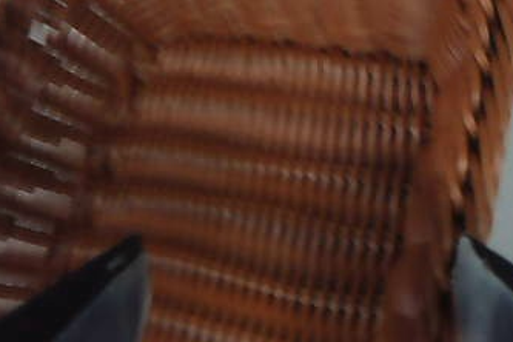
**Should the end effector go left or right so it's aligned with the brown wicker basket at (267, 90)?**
left

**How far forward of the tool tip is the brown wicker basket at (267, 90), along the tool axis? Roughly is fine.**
0.16 metres

